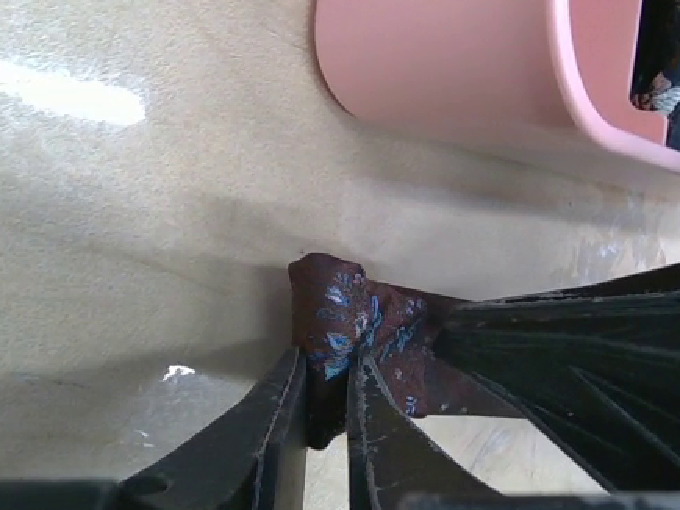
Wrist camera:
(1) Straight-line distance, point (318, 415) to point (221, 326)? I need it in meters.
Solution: They're about 0.043 m apart.
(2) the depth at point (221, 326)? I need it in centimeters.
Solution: Looks like 16.4 cm.
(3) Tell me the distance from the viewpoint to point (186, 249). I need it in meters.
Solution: Roughly 0.155 m.
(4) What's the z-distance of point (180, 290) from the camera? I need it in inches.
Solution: Looks like 6.1 in.
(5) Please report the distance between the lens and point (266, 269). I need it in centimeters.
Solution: Approximately 17.1 cm.
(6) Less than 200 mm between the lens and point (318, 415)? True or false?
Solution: True
